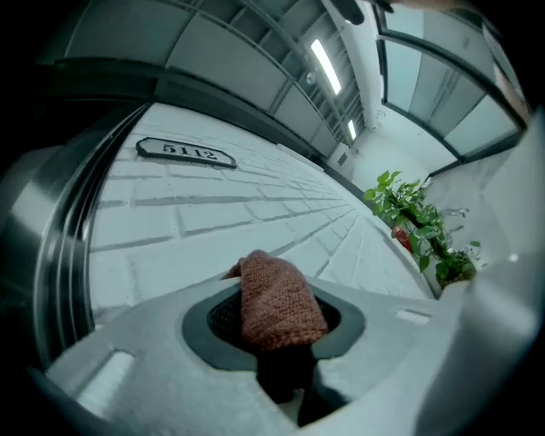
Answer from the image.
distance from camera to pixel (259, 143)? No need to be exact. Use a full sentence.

The distance from the camera to pixel (259, 143) is 1.10 meters.

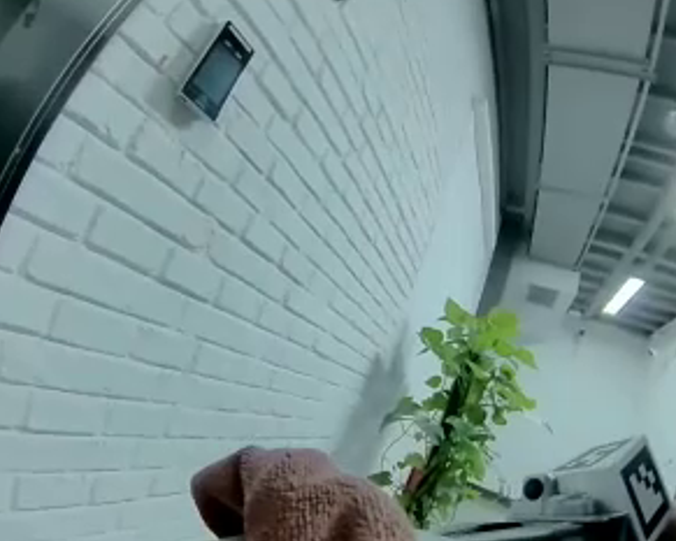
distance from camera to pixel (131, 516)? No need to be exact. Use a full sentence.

The distance from the camera to pixel (131, 516) is 0.45 meters.

